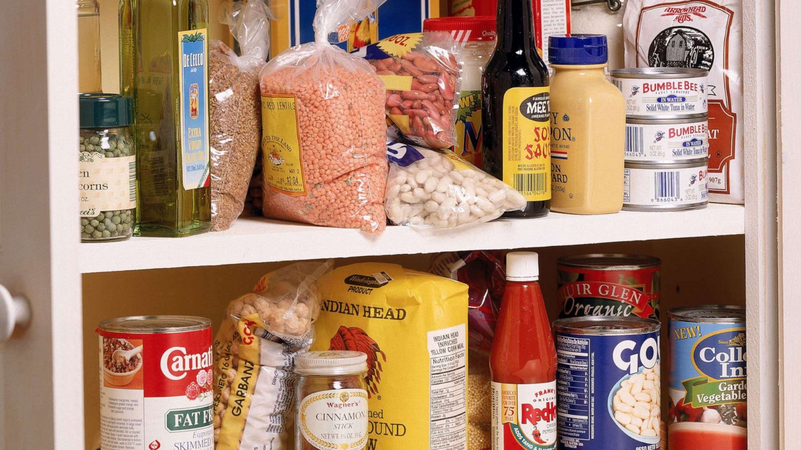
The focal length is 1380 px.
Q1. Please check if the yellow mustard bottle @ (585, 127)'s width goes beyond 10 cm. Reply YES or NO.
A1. NO

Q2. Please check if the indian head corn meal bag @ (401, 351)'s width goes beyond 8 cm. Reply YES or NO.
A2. YES

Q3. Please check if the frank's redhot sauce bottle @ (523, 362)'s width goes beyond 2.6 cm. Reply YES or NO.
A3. YES

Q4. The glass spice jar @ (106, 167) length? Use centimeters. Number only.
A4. 10.5

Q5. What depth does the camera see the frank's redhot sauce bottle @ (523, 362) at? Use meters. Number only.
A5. 1.131

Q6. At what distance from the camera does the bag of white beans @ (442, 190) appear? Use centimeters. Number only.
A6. 106.6

